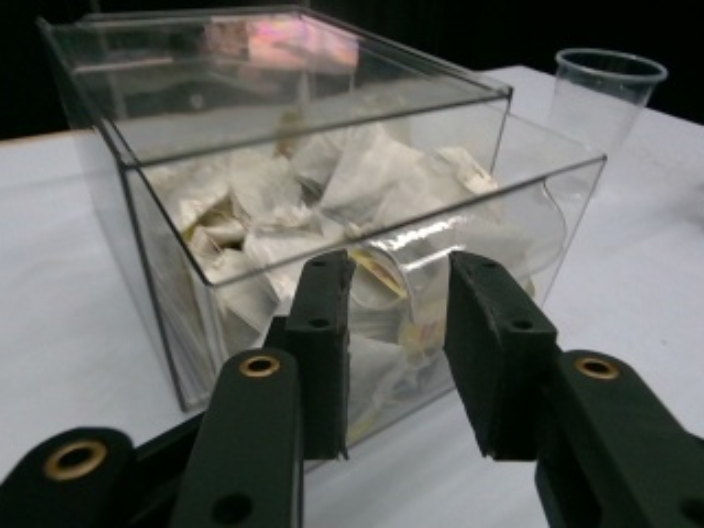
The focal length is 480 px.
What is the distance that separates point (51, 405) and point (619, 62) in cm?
40.0

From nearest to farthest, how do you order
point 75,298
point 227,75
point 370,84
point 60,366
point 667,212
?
point 60,366
point 75,298
point 370,84
point 227,75
point 667,212

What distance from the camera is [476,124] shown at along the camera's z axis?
0.199 m

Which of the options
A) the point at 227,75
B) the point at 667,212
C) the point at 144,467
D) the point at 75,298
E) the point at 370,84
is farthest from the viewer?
the point at 667,212

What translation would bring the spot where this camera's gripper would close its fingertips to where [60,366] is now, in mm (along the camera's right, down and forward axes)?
(-138, 38, 96)

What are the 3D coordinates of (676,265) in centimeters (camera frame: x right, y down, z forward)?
(20.6, 0.1, 30.0)

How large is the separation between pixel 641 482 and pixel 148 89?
0.986 feet

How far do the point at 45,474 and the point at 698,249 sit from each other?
37.5 cm

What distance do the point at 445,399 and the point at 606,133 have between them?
0.757ft

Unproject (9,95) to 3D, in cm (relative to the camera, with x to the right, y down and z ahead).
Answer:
(-103.6, -51.0, 143.5)

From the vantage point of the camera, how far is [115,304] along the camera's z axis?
0.792ft

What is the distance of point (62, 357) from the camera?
0.213 meters

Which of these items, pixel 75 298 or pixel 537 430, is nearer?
pixel 537 430

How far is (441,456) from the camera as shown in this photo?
0.186m

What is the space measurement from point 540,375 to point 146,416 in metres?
0.168

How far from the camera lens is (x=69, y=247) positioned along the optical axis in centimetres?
27.7

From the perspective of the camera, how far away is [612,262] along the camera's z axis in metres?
0.298

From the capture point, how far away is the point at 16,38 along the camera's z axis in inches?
52.55

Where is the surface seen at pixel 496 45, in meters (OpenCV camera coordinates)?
(0.425, -0.647, 1.404)

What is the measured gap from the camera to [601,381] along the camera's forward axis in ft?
0.218

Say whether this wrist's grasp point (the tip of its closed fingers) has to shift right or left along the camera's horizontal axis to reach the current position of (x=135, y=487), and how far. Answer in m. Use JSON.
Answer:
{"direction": "left", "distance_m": 0.036}

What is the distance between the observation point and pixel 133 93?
0.274 meters

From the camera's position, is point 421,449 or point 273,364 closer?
point 273,364

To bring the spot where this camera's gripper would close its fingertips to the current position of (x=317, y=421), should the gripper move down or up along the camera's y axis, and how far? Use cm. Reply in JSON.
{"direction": "down", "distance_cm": 1.8}

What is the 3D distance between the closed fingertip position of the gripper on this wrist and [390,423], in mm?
98

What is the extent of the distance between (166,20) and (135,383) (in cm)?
20.6

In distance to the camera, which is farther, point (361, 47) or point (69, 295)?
point (361, 47)
